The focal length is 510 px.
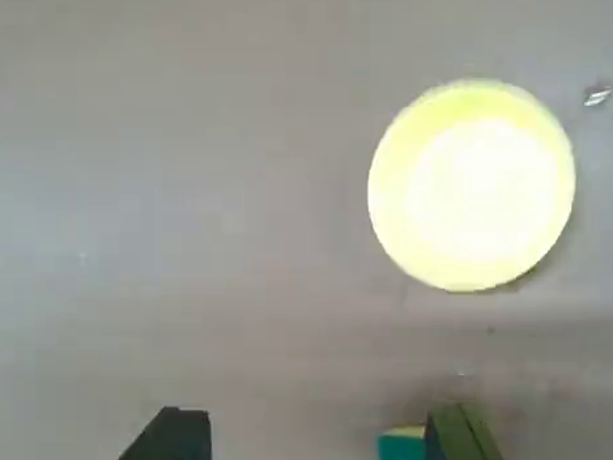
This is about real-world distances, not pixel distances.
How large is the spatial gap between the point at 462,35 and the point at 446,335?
20.2 cm

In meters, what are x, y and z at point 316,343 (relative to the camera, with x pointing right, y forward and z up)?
(0.008, 0.385, -0.087)

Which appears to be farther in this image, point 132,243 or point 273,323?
point 132,243

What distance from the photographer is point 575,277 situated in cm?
30.0

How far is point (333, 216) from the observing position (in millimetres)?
379

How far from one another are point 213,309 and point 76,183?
195 millimetres

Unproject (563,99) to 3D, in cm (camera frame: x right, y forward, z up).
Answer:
(16.0, 30.5, 8.1)

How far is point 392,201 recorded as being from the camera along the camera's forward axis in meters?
0.333

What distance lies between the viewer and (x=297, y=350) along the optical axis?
0.393 m

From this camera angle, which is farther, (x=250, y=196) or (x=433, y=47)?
(x=250, y=196)

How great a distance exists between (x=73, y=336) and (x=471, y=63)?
1.434ft

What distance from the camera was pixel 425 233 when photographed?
337 mm

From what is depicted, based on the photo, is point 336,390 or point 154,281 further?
point 154,281

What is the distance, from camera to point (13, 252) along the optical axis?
0.551 m

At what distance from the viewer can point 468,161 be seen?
325mm

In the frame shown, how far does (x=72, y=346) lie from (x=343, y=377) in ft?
0.954

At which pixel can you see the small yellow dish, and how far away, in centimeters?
(469, 186), 32.5 centimeters

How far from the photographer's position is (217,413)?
0.429 metres
